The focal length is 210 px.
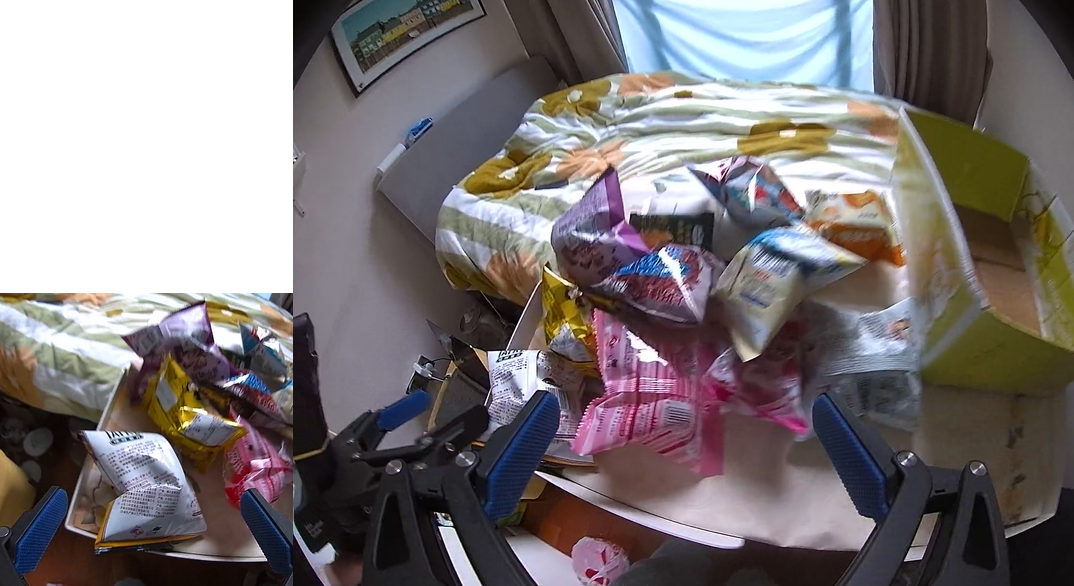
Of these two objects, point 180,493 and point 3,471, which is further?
point 3,471

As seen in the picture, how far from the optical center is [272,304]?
952mm

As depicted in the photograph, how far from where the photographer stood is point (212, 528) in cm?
21.2

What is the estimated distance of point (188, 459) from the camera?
242 mm

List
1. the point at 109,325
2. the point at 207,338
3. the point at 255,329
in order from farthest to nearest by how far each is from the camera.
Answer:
1. the point at 109,325
2. the point at 255,329
3. the point at 207,338

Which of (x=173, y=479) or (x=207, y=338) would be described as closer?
(x=173, y=479)

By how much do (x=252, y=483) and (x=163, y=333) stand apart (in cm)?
19.1

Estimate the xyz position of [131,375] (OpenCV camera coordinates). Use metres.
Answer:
(-0.021, -0.089, 0.276)

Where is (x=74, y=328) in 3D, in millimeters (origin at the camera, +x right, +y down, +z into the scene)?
(-255, -381, 603)

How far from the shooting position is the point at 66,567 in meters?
0.712

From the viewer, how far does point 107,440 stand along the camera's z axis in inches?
6.40

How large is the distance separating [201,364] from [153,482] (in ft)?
0.511

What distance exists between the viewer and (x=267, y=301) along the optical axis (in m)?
0.950

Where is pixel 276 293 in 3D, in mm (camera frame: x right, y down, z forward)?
(944, -1070, 992)

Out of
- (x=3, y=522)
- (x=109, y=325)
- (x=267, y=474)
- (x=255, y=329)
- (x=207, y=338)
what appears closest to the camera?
(x=267, y=474)

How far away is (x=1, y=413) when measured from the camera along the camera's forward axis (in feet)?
2.945

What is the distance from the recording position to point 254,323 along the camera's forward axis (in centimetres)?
74.7

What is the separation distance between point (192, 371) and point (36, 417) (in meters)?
0.940

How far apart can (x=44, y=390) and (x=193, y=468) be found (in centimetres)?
54.1

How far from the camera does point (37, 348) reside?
55.0 cm

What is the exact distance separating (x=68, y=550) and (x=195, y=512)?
2.649ft

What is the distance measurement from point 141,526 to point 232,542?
13.2 centimetres

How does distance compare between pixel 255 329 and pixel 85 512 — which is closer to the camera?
pixel 85 512
